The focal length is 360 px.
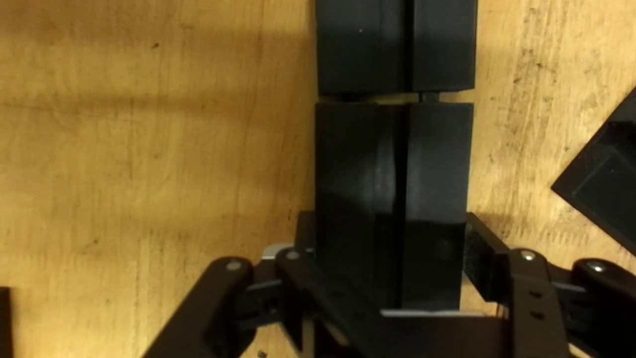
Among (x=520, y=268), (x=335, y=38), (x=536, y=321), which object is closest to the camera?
(x=536, y=321)

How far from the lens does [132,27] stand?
0.153 m

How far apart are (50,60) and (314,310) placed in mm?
153

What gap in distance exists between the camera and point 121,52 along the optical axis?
15.4 cm

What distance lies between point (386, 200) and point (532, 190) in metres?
0.075

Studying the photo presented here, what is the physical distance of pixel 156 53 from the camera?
0.155 metres

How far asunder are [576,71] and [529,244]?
8.1 centimetres

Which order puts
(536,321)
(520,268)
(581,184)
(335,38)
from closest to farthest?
(536,321)
(520,268)
(335,38)
(581,184)

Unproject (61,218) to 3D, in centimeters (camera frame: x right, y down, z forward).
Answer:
(-11.6, 1.7, 16.4)

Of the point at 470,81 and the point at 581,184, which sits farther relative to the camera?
the point at 581,184

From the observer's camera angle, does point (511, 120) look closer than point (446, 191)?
No

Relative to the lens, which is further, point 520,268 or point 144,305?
point 144,305

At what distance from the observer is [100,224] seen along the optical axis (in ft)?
0.542

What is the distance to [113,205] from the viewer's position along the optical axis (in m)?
0.164

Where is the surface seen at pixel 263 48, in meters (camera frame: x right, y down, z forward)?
(-0.024, -0.057, 0.156)

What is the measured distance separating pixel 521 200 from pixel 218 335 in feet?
0.484

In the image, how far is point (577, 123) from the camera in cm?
16.6

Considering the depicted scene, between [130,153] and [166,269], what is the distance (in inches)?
2.18

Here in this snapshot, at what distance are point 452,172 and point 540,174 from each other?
0.196ft

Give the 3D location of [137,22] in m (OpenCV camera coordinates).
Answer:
(-0.076, -0.067, 0.153)

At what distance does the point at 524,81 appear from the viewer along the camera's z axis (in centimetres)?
16.2

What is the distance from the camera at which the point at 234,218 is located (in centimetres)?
16.7

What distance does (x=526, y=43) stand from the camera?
6.29 inches
